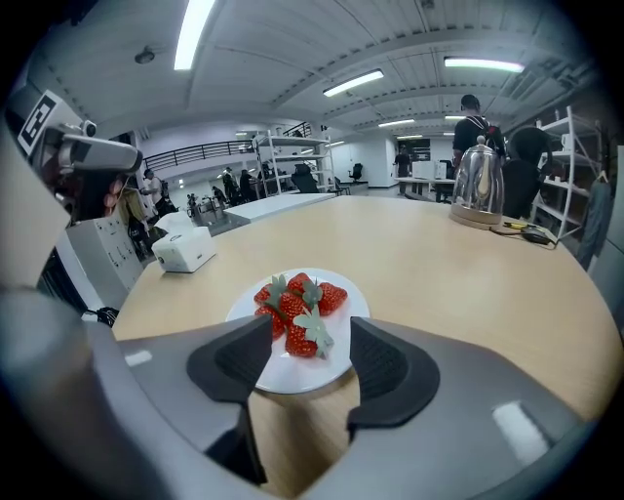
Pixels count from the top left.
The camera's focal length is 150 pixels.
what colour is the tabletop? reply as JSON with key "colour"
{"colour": "light brown"}
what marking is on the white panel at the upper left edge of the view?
a black and white square tag
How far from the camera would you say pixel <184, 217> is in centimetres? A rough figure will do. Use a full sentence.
Pixel <184, 217> is at a depth of 26 cm.
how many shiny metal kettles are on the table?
There is one shiny metal kettle on the table.
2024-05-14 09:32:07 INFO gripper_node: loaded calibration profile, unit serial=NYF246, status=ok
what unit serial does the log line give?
NYF246
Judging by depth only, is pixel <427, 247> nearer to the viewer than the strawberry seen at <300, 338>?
Nope
